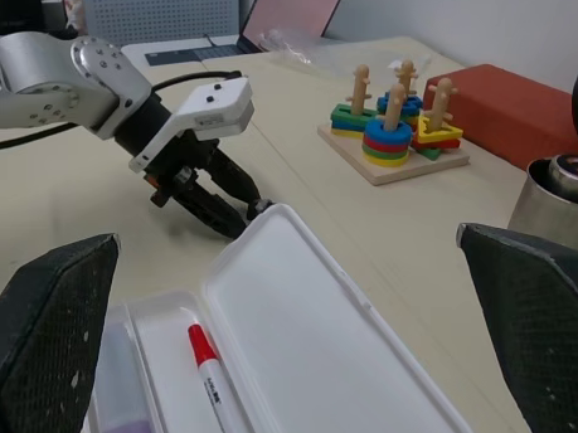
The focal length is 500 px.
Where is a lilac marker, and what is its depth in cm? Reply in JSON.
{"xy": [125, 421], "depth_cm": 28.4}
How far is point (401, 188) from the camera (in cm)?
50.6
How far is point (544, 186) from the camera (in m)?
0.405
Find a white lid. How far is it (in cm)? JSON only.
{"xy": [351, 421], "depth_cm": 24.4}
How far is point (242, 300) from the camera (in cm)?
33.3
